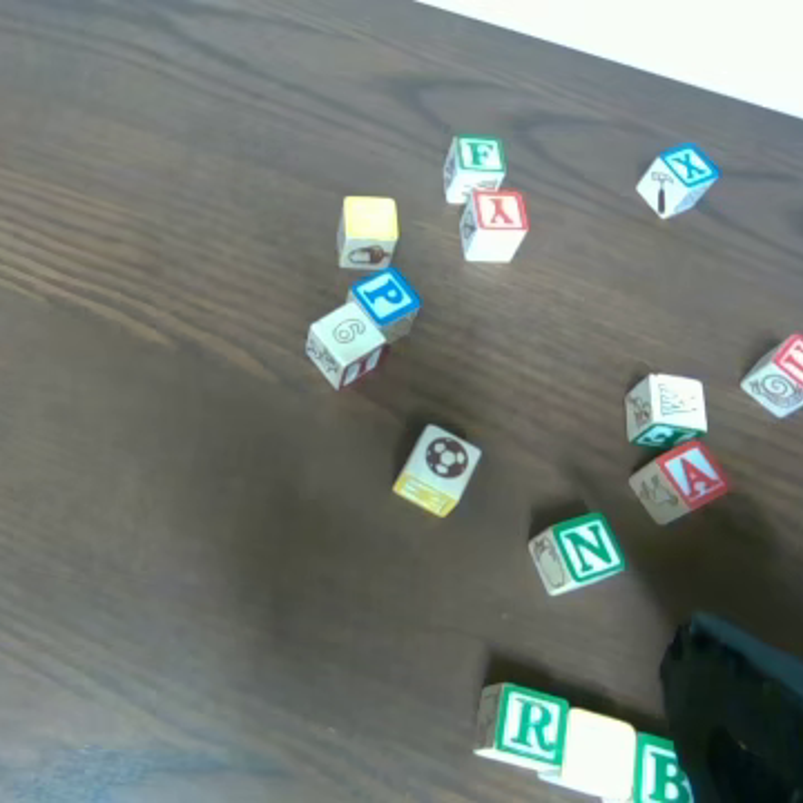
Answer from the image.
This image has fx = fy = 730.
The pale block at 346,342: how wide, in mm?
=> 37 mm
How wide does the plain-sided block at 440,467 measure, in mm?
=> 30 mm
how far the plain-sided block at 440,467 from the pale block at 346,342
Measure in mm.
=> 82 mm
